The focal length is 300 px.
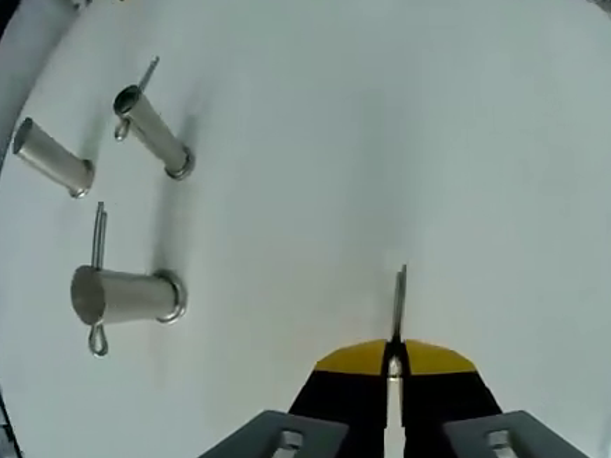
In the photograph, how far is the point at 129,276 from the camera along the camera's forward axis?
107 mm

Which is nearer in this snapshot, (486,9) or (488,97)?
(488,97)

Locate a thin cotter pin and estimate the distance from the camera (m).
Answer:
(398,308), 0.136 m

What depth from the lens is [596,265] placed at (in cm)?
13.6

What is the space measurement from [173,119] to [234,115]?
40 mm

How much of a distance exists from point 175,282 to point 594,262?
0.271 meters

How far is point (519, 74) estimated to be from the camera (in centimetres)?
16.6

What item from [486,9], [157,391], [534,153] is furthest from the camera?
[486,9]

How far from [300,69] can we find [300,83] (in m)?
0.011

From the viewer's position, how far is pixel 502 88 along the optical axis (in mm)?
163

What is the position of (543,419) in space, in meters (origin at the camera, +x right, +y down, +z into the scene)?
(0.143, 0.133, 0.118)

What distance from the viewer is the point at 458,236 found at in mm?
143

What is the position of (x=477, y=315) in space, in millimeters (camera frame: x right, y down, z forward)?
(89, 49, 135)

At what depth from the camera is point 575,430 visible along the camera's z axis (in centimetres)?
11.1

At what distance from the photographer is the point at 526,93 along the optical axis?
163mm

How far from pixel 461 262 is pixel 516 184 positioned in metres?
0.067

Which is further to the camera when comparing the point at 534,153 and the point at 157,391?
the point at 534,153

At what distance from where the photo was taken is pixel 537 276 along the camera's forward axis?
13.8 cm
